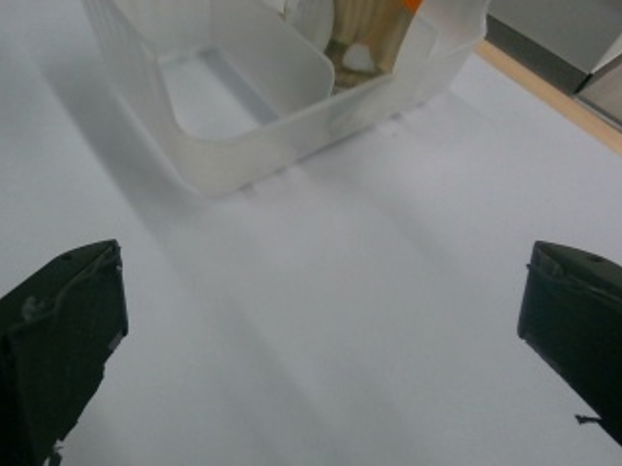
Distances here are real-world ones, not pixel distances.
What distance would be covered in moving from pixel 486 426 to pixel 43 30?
373 mm

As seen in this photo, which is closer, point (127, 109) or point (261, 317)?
point (261, 317)

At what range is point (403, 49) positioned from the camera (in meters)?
0.27

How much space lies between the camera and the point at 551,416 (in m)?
0.20

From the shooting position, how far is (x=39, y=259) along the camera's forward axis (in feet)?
0.66

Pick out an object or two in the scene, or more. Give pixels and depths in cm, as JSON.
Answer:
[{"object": "bin", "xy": [263, 146], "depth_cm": 21.3}, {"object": "bag", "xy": [370, 33], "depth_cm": 22.0}]

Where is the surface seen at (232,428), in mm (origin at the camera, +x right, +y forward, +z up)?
(-33, 176, -82)

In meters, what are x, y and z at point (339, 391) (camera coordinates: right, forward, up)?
(0.012, 0.191, -0.071)

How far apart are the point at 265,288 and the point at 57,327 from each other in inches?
5.87

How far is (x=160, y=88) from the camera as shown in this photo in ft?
0.60

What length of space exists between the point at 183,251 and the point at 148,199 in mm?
40

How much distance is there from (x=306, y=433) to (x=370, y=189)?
142 millimetres

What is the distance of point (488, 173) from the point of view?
0.28 meters

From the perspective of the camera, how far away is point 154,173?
0.24 metres

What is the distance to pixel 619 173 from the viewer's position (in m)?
0.30

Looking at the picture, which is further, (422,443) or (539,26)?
(539,26)

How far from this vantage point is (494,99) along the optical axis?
1.069ft

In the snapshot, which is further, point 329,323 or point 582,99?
point 582,99
